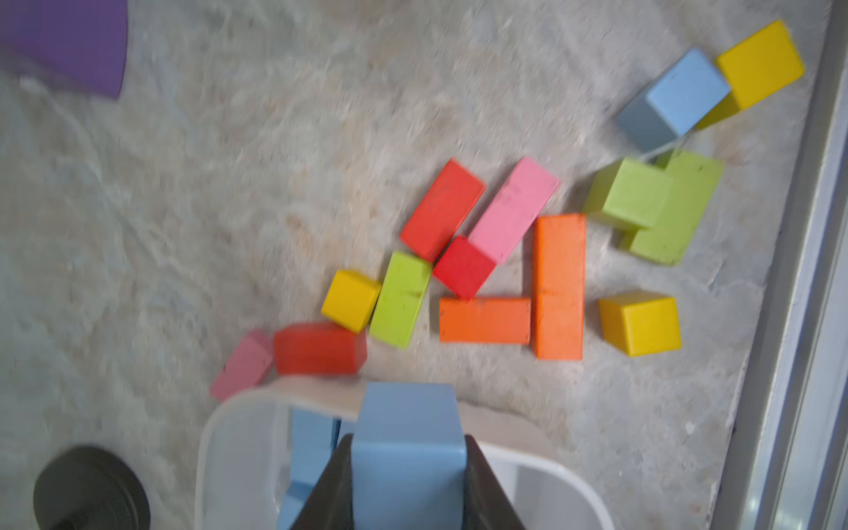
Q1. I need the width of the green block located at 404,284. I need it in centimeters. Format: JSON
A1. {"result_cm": 2.9}

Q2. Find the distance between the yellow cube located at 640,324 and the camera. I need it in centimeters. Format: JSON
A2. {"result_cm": 17.2}

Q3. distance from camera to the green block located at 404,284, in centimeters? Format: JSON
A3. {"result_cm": 20.1}

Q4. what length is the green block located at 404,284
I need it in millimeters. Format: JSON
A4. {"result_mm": 59}

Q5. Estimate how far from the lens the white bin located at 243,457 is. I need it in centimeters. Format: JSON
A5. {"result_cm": 21.3}

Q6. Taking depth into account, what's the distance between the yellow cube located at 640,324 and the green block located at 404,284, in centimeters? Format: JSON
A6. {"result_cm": 14.3}

